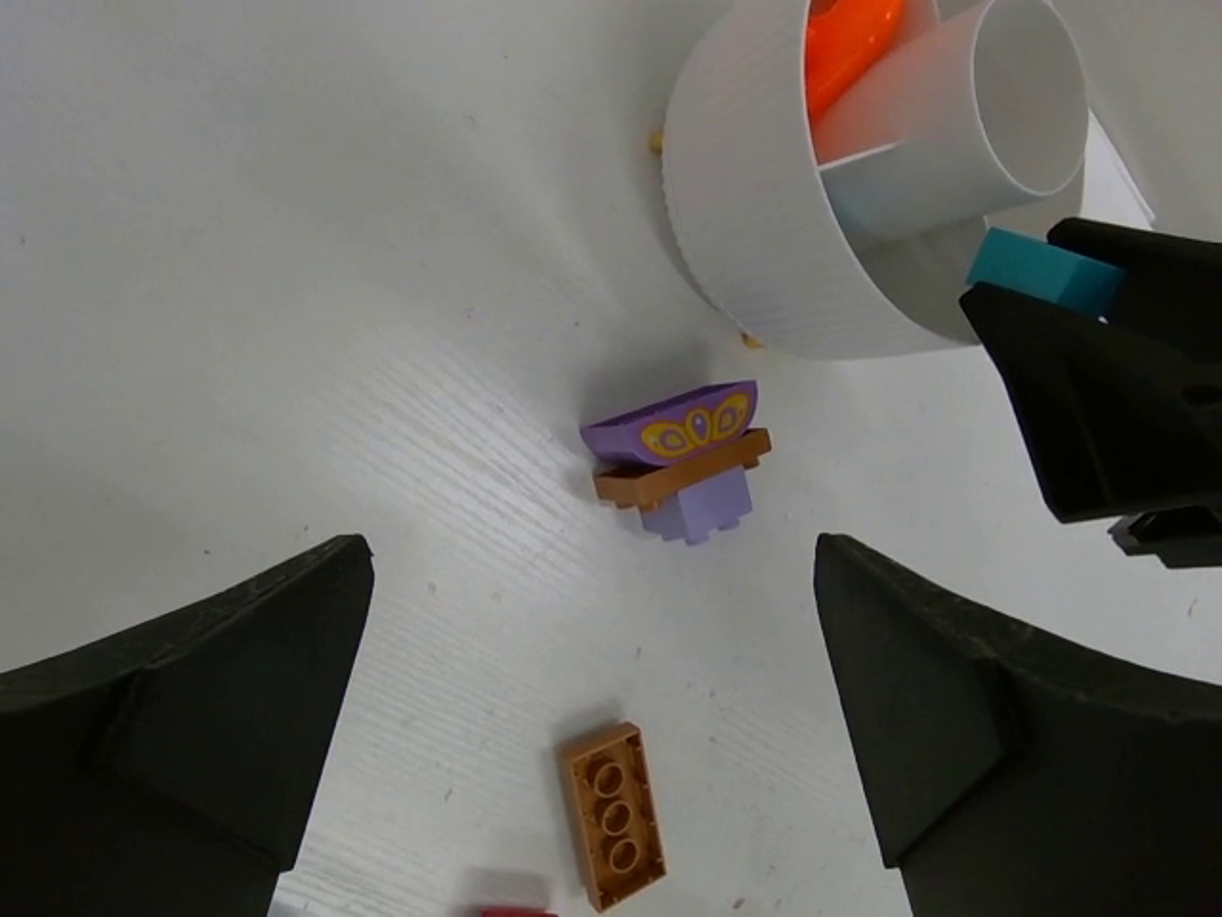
Q: Look at the white divided dish @ (770, 256): is the small teal lego @ (1016, 262) to its left or its right in the photo?
A: Right.
Q: Quick check: is the purple lego @ (659, 434) less than 4.1 cm wide? True or false?
A: True.
Q: Is the small teal lego @ (1016, 262) sitting left or right of the purple lego @ (659, 434) in the photo?
A: Right.
Q: Going by the picture alone, is the purple lego @ (659, 434) up or down from the white divided dish @ (770, 256)? One word.
A: Down.
Q: Determine whether the purple lego @ (659, 434) is down or up from the small teal lego @ (1016, 262) in the image.
A: Down.
